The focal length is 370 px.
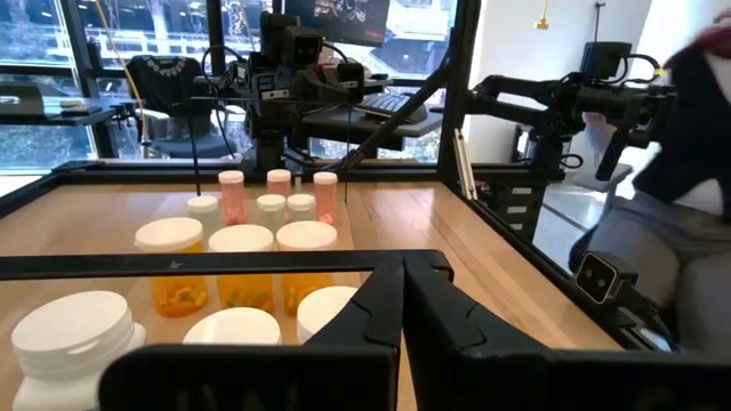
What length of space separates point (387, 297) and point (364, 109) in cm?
107.9

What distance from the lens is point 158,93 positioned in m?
2.779

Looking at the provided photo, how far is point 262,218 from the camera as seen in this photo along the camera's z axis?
1.158 ft

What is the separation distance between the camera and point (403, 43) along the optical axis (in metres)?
2.861

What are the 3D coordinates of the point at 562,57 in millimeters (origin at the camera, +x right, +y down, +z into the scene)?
(1382, -1078, 2615)

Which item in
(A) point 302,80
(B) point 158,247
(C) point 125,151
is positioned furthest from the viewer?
(C) point 125,151

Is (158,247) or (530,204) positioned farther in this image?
(530,204)

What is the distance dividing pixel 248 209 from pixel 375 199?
0.245 m

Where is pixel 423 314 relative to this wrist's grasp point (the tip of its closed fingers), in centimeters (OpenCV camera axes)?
(0.2, 0.4, -3.0)

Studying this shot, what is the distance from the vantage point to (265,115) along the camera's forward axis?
0.647 m

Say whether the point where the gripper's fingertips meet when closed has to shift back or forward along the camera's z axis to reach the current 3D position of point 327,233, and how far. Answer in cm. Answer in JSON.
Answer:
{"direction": "forward", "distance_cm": 17.0}

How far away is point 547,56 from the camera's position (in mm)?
2595

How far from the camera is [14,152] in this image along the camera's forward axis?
2791 millimetres

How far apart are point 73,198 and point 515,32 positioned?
2.689 meters

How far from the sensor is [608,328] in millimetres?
368

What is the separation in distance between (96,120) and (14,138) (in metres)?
1.379

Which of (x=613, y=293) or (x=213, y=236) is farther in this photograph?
(x=613, y=293)

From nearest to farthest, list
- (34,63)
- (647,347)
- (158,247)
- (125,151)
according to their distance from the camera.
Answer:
(158,247), (647,347), (125,151), (34,63)

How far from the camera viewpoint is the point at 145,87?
2757mm

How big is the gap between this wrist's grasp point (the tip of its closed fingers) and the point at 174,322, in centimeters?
24.8

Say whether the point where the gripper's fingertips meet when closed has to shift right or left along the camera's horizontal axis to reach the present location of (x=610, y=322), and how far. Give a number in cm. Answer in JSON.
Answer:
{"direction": "right", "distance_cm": 23.2}

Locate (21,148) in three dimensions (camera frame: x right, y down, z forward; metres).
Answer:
(-2.642, -0.454, 2.780)

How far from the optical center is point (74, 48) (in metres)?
3.009

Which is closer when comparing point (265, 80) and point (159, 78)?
point (265, 80)

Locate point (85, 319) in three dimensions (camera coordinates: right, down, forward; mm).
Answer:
(-134, 52, 172)

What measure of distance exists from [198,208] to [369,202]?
0.339 metres

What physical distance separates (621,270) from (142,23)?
343.6 centimetres
